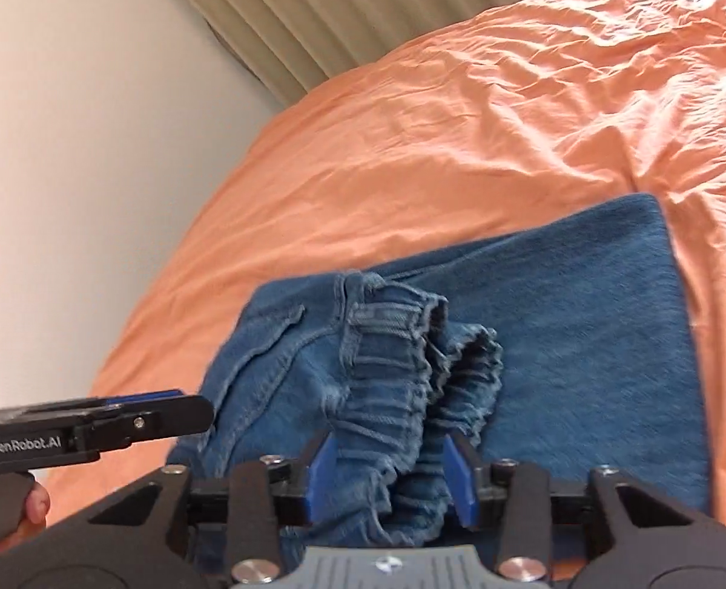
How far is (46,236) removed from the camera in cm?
100.1

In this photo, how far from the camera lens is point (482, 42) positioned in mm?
665

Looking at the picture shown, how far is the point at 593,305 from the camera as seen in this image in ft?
0.821

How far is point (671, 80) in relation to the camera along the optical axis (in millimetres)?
341

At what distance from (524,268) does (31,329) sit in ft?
3.815

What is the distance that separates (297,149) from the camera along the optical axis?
0.786 metres

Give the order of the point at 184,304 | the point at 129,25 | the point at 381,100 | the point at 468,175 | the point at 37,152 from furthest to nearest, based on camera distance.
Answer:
the point at 129,25
the point at 37,152
the point at 381,100
the point at 184,304
the point at 468,175

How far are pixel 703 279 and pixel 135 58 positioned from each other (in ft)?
5.409

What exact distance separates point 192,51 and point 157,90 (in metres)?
0.256

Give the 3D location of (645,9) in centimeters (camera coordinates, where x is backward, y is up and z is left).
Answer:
(-44.6, 41.2, -38.2)

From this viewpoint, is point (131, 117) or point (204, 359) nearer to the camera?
point (204, 359)

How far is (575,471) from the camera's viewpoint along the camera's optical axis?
18.7 centimetres

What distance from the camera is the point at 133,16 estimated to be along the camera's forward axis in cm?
125.0

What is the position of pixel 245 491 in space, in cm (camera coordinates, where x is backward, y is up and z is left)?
(-7.8, -3.7, 2.3)

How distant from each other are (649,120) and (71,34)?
5.218 ft

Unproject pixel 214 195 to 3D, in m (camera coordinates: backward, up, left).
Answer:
(-0.917, 0.214, 0.317)

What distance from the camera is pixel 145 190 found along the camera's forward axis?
1254mm

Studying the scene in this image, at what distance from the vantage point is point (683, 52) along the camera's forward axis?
35.0cm

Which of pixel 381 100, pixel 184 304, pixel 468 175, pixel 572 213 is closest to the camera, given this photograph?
pixel 572 213

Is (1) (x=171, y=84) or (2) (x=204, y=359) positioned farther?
(1) (x=171, y=84)

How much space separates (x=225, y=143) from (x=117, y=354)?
3.508ft

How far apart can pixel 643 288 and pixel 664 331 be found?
35 millimetres

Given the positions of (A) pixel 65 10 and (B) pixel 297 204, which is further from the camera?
(A) pixel 65 10
